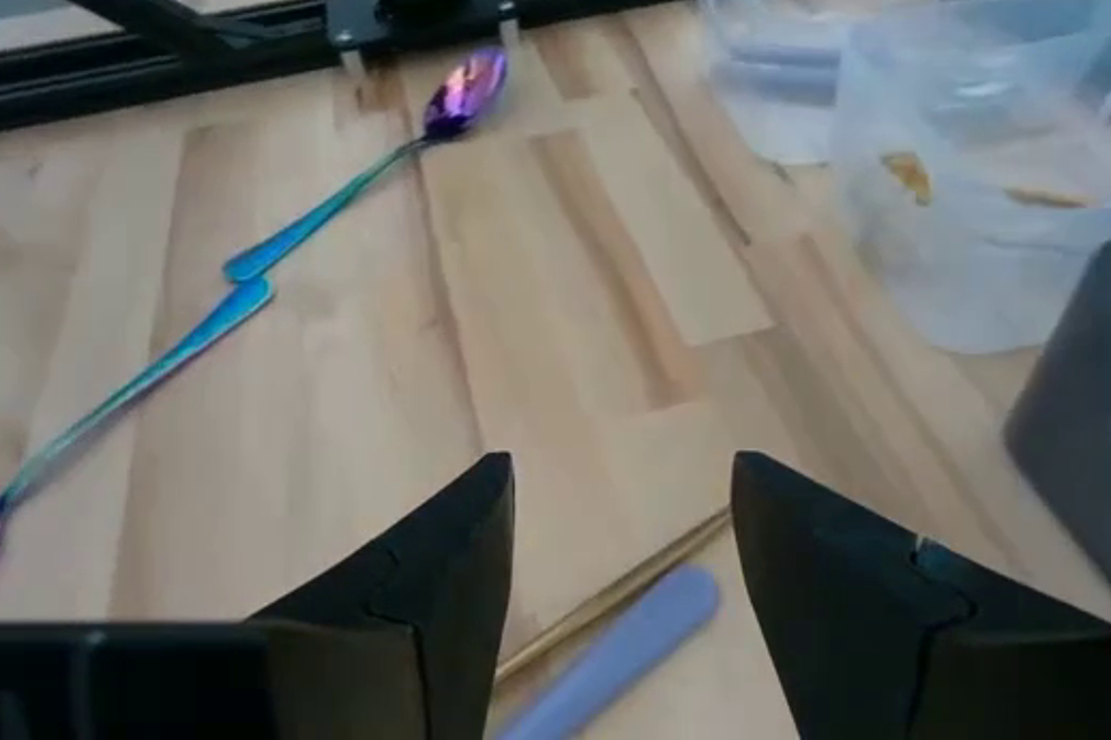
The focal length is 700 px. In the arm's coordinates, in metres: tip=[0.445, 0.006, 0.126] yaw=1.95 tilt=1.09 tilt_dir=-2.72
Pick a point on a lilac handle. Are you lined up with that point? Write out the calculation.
Lilac handle: pixel (680, 601)
Where the gripper would land, going straight down: (637, 714)
Offset right in the image ≈ 0.016 m
Offset up in the image ≈ 0.032 m
Image right, in the arm's axes = (cos(yaw), sin(yaw)) = (cos(1.95), sin(1.95)) = (-0.370, 0.929)
Image up, in the arm's axes = (-sin(yaw), cos(yaw)) = (-0.929, -0.370)
Move = offset right · image right + offset up · image up = 0.016 · (-0.370, 0.929) + 0.032 · (-0.929, -0.370) = (-0.036, 0.003) m
Goal = tip + move = (0.445, 0.006) + (-0.036, 0.003) = (0.409, 0.009) m
Distance to move = √((-0.036)² + 0.003²) = 0.036 m
Lined up (within 0.02 m)? 0.036 ≥ 0.02, so no
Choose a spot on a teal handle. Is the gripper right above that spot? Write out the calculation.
Teal handle: pixel (252, 292)
Where the gripper would land, going straight down: (637, 714)
Offset right in the image ≈ -0.172 m
Offset up in the image ≈ 0.186 m
Image right, in the arm's axes = (cos(yaw), sin(yaw)) = (cos(1.95), sin(1.95)) = (-0.370, 0.929)
Image up, in the arm's axes = (-sin(yaw), cos(yaw)) = (-0.929, -0.370)
Move = offset right · image right + offset up · image up = -0.172 · (-0.370, 0.929) + 0.186 · (-0.929, -0.370) = (-0.109, -0.229) m
Goal = tip + move = (0.445, 0.006) + (-0.109, -0.229) = (0.336, -0.223) m
Distance to move = √((-0.109)² + (-0.229)²) = 0.254 m
Lined up (within 0.02 m)? 0.254 ≥ 0.02, so no
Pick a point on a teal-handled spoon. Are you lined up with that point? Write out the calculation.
Teal-handled spoon: pixel (466, 97)
Where the gripper would land, going straight down: (637, 714)
Offset right in the image ≈ -0.076 m
Offset up in the image ≈ 0.314 m
Image right, in the arm's axes = (cos(yaw), sin(yaw)) = (cos(1.95), sin(1.95)) = (-0.370, 0.929)
Image up, in the arm's axes = (-sin(yaw), cos(yaw)) = (-0.929, -0.370)
Move = offset right · image right + offset up · image up = -0.076 · (-0.370, 0.929) + 0.314 · (-0.929, -0.370) = (-0.264, -0.187) m
Goal = tip + move = (0.445, 0.006) + (-0.264, -0.187) = (0.181, -0.181) m
Distance to move = √((-0.264)² + (-0.187)²) = 0.324 m
Lined up (within 0.02 m)? 0.324 ≥ 0.02, so no
